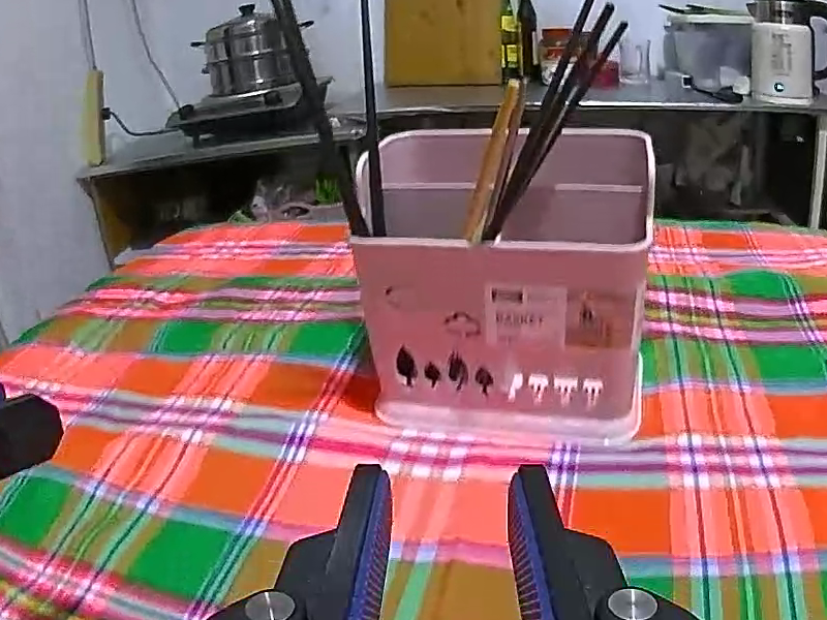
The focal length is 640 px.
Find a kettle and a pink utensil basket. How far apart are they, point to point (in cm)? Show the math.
Kettle: at (785, 39), depth ≈ 108.9 cm
Pink utensil basket: at (520, 334), depth ≈ 30.2 cm
Offset across the image ≈ 90.0 cm
Depth offset = 108.9 − 30.2 = 78.7 cm
Distance = √(offset across the image² + depth offset²) = √(90.0² + 78.7²) = 119.6 cm
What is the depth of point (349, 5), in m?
1.579
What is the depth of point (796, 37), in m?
1.078
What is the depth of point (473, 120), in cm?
147.0
